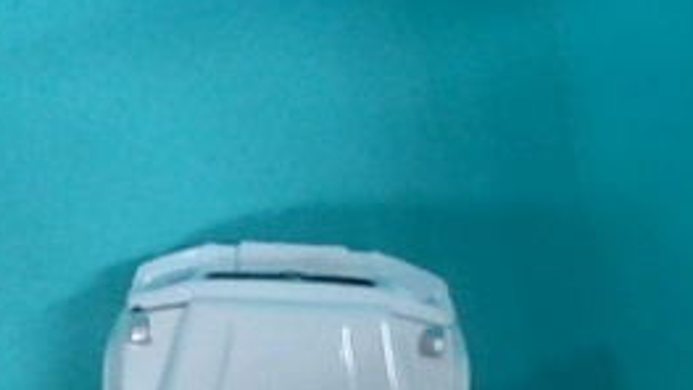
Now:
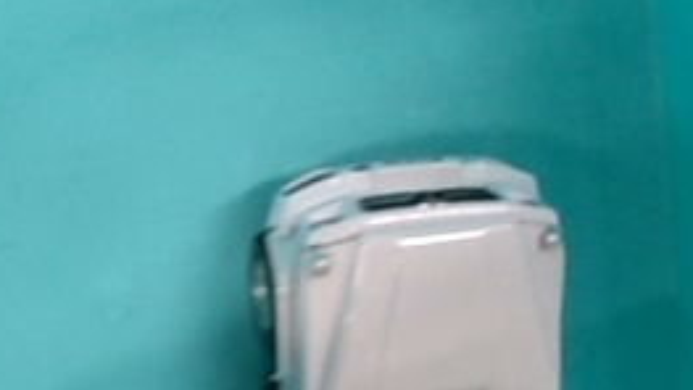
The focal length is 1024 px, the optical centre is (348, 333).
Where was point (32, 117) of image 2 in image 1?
out of view
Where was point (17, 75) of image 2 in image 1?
out of view
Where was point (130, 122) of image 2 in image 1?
out of view
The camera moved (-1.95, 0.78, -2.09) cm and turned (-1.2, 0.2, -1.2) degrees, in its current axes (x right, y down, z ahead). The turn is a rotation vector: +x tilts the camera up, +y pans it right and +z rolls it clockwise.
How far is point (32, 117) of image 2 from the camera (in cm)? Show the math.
In image 1: out of view, so can't triangulate
Estimated depth: about 16.6 cm
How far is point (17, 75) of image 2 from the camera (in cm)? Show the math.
In image 1: out of view, so can't triangulate
Estimated depth: about 16.2 cm
